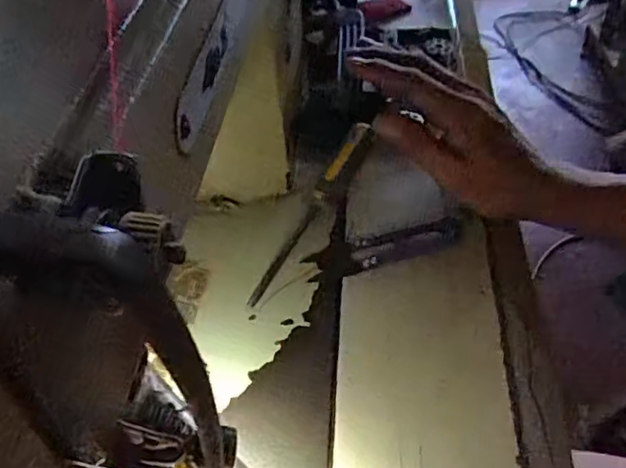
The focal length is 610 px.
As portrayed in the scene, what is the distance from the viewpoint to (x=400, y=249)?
393 mm

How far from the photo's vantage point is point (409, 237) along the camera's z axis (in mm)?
396

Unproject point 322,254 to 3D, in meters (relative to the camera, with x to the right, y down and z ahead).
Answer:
(0.006, 0.013, 0.387)

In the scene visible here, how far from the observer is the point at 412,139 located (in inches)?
15.40

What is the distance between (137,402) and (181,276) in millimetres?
220

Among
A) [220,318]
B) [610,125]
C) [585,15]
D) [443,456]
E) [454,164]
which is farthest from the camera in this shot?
[585,15]

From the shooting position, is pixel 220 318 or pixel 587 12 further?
pixel 587 12

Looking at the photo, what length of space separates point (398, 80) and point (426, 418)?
0.21m

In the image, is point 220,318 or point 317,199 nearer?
point 220,318

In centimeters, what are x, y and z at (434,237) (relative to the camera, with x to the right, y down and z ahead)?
(8.0, 0.2, 40.0)

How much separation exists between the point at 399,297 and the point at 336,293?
3.8cm

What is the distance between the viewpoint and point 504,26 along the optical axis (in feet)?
6.64

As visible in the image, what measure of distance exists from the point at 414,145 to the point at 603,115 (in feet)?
5.60

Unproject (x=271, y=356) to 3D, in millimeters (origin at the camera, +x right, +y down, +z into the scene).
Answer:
(-23, 69, 343)

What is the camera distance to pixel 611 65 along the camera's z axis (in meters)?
1.83

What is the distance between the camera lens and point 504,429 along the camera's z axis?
0.31m

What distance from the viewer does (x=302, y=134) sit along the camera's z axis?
475 mm

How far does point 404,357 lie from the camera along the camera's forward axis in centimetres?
34.4

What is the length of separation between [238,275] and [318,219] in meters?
0.07

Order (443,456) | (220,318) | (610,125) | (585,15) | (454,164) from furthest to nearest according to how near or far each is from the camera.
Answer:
1. (585,15)
2. (610,125)
3. (454,164)
4. (220,318)
5. (443,456)

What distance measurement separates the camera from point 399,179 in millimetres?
404

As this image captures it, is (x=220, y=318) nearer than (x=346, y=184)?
Yes

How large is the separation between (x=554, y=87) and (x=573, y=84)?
61mm
